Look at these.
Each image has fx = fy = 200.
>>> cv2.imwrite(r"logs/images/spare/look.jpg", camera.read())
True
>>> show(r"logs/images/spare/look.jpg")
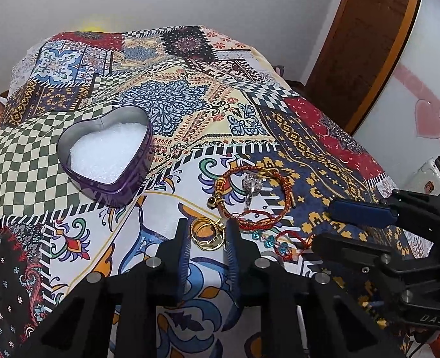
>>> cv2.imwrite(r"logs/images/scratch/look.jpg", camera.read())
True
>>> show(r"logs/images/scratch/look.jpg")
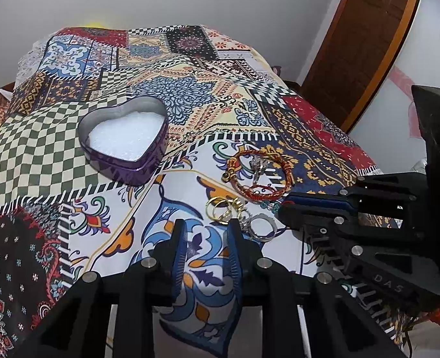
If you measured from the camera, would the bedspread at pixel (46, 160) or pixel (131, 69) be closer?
the bedspread at pixel (46, 160)
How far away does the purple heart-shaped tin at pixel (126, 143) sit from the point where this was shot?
around 17.4 cm
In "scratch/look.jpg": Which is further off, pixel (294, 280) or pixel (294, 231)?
pixel (294, 231)
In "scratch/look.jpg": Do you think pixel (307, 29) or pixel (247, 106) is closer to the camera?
pixel (247, 106)
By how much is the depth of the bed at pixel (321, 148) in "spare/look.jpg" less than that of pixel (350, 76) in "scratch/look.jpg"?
110.5 cm
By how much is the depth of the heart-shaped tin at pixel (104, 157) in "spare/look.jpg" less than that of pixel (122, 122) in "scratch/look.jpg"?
3.8 cm
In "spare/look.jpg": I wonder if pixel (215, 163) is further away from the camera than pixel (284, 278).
yes
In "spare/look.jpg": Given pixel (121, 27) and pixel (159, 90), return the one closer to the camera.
pixel (159, 90)
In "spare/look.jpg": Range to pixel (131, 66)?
around 40.3 cm
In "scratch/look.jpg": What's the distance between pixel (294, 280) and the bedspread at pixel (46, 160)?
around 25.6 cm
